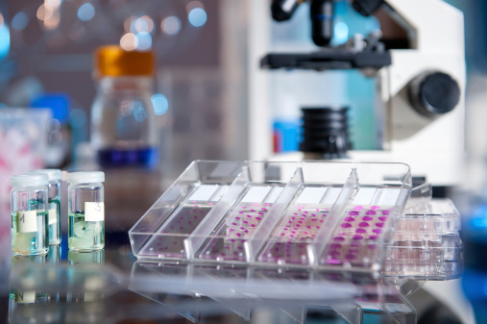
The vial cap near (29, 180) or the spot at (428, 138): which one is farther away from the camera? Use a full sentence.
=> As for the vial cap near (29, 180) and the spot at (428, 138), the farther away is the spot at (428, 138).
How much distance separates the camera from the spot at (54, 215)? Use a full sentence.
=> The z-distance from the camera to the spot at (54, 215) is 15.0 inches.
Please compute the straight-line distance between the vial with green liquid near (29, 214) and the vial cap near (29, 180). Use a full sentence.
=> Between the vial with green liquid near (29, 214) and the vial cap near (29, 180), the distance is 0.6 inches.
